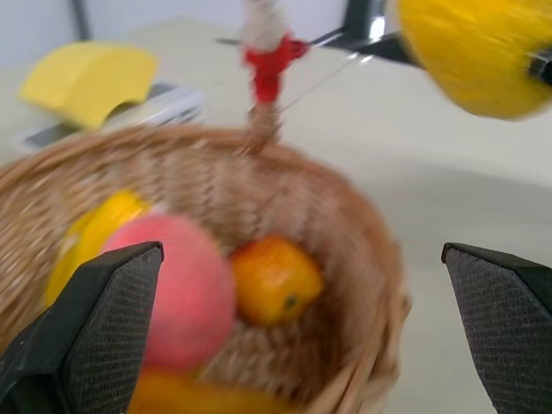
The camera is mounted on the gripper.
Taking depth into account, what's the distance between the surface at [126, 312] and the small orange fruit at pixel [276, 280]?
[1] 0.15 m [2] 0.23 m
1
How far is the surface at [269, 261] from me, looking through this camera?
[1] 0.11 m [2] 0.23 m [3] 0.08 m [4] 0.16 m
2
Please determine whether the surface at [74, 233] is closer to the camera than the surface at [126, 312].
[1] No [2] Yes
1
